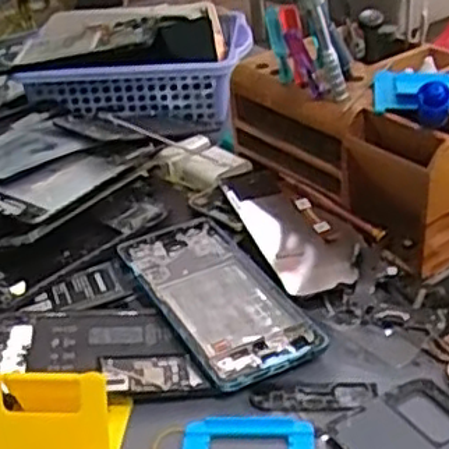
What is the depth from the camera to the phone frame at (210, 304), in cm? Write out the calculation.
Opposite edges: (173, 225), (282, 372)
True span across the line of sight ≈ 12.2 cm
Span in pixels = √((282 − 173)² + (372 − 225)²) = 183 px
Focal length ≈ 800 px
Distance from the camera = focal length × true span ÷ span in pixels = 800 × 12.2 ÷ 183 = 53.3 cm
